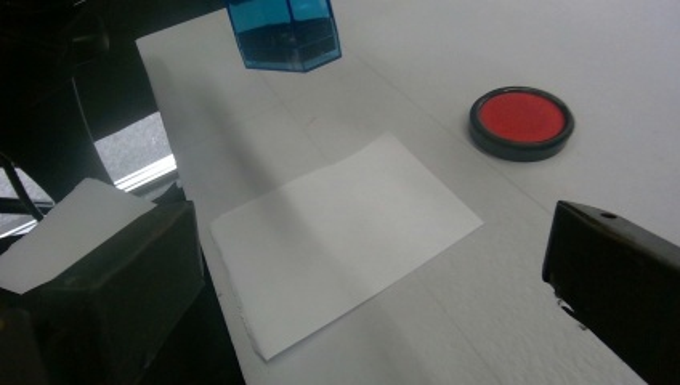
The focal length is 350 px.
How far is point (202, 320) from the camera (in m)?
0.205
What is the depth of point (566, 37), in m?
0.317
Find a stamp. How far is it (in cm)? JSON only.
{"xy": [286, 31], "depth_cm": 14.0}
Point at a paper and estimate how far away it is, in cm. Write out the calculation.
Pixel: (345, 241)
Endpoints: (234, 293), (434, 175)
Apparent span = √((434 - 234)² + (293 - 175)²) = 232 px
Real span ≈ 15.2 cm
Distance = focal length · real span / apparent span = 350 · 15.2 / 232 = 22.9 cm
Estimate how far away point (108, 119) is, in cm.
121.5
